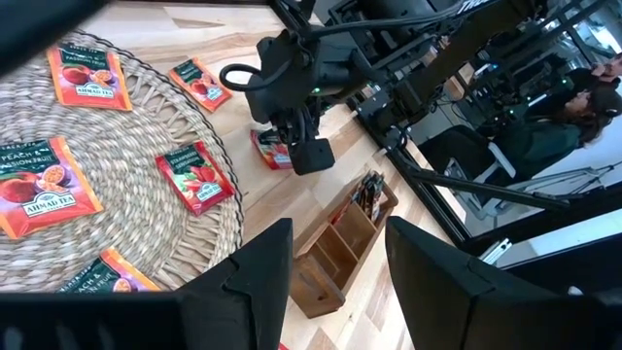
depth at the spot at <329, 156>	41.8 cm.
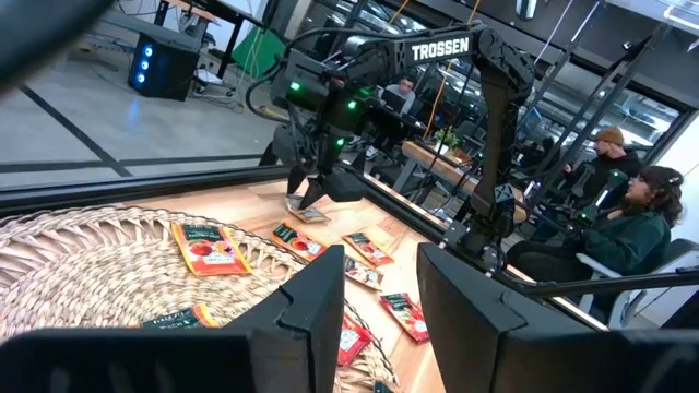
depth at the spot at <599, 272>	192.3 cm.
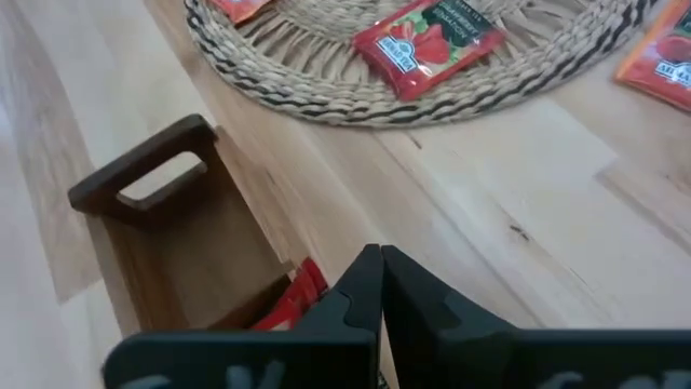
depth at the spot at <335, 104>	22.1 cm.
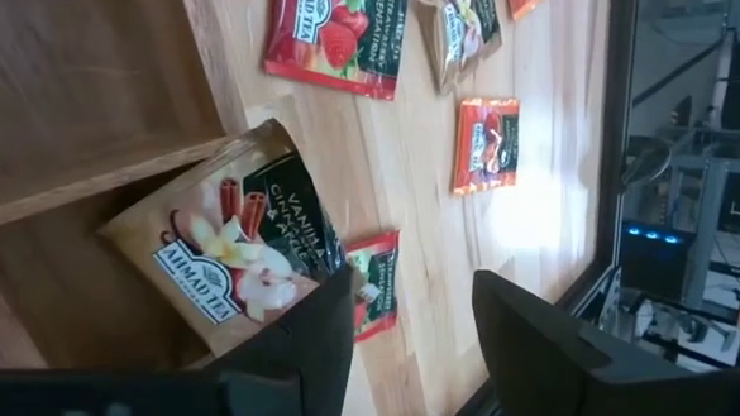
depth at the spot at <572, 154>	39.7 cm.
